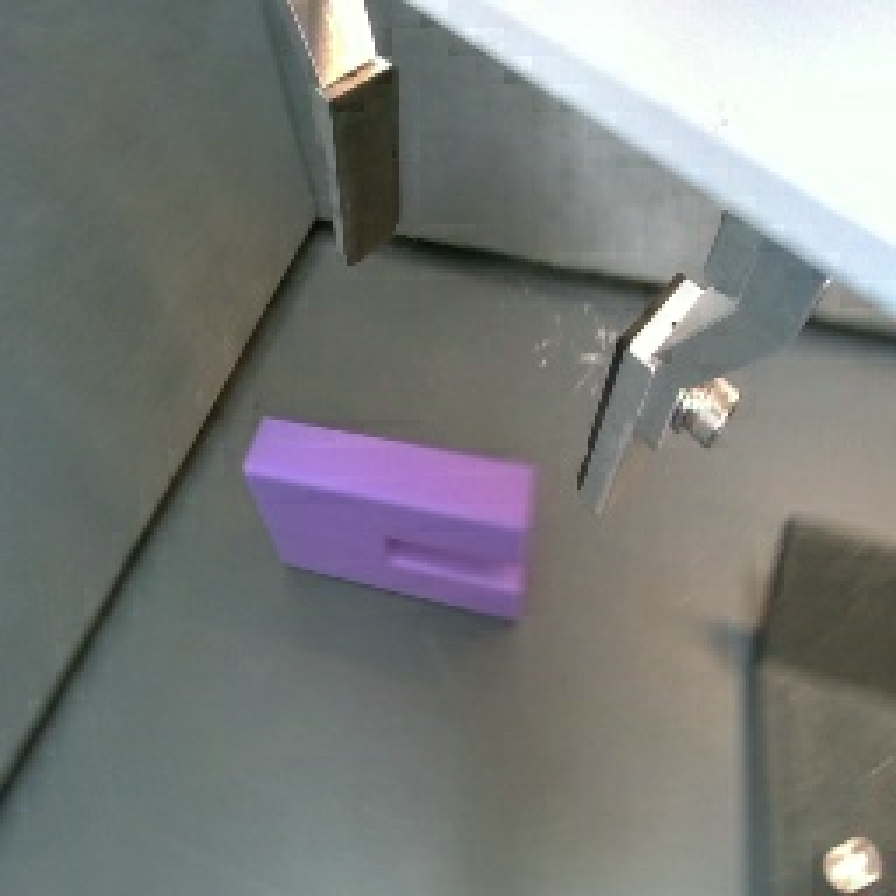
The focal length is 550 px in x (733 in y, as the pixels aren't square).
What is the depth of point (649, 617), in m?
0.214
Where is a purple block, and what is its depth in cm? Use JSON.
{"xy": [432, 523], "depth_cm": 18.5}
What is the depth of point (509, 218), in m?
0.308
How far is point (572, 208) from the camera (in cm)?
29.8
